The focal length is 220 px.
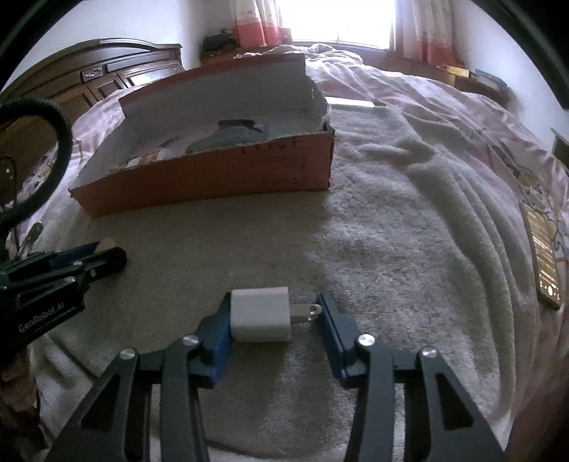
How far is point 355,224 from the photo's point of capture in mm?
149

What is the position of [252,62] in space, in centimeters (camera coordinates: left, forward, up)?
(2.7, 19.7, 22.0)

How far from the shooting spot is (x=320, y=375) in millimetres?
97

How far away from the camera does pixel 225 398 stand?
3.67 inches

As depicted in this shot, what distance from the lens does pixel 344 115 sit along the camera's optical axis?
0.832ft

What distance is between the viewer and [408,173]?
6.83 inches

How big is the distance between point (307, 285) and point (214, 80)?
0.884ft

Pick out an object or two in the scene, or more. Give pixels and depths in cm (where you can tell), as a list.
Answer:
- dark wooden headboard [124,74]
- white charger plug [261,313]: 9.8 cm
- phone [544,259]
- beige blanket [392,230]: 14.2 cm

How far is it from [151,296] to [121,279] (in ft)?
0.127

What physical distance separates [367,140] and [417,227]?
0.128m

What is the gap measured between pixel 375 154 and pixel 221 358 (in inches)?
8.67

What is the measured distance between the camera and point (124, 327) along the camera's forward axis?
119 millimetres

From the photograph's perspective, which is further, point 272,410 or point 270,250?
point 270,250

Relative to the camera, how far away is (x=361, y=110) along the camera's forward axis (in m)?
0.260

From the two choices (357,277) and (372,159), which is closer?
(357,277)

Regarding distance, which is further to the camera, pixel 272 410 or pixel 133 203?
pixel 133 203

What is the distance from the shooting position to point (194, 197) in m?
0.175

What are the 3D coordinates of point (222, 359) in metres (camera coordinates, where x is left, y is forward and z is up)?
(0.021, 0.076, -0.046)
